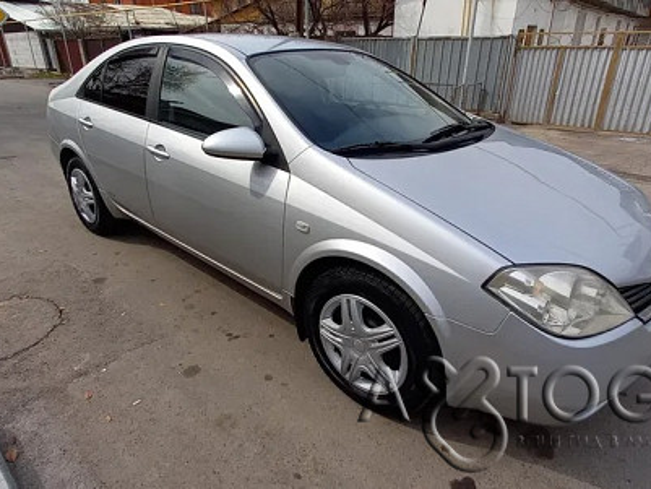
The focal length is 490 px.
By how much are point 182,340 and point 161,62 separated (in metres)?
1.80

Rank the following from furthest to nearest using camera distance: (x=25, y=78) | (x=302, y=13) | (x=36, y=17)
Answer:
(x=36, y=17) → (x=25, y=78) → (x=302, y=13)

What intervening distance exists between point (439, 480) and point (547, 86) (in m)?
10.7

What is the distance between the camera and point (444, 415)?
2.39 m

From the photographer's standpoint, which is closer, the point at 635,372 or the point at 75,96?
the point at 635,372

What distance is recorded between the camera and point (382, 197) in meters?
2.06

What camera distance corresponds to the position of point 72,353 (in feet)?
9.05

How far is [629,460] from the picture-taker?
2156 millimetres

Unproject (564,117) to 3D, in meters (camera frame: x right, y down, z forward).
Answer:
(5.14, -2.73, 10.76)

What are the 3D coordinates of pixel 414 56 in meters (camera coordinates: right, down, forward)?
(2.27, -4.81, 12.66)

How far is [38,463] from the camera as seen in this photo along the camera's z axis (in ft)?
6.75

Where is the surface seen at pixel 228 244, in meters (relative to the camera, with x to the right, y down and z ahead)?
(-0.55, 0.00, 2.79)

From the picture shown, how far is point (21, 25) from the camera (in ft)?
105

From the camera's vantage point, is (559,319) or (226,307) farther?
(226,307)

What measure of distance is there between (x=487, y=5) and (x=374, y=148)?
542 inches

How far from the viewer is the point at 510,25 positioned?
13.7 meters

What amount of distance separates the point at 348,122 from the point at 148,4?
35.6m

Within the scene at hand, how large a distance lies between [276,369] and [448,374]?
1.03 m

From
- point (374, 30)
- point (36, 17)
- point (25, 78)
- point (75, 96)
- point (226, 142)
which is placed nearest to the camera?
point (226, 142)

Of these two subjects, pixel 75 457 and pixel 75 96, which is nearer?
pixel 75 457

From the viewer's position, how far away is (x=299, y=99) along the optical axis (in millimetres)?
2600

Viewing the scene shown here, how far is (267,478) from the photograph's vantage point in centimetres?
203

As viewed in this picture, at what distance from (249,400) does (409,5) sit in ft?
52.7
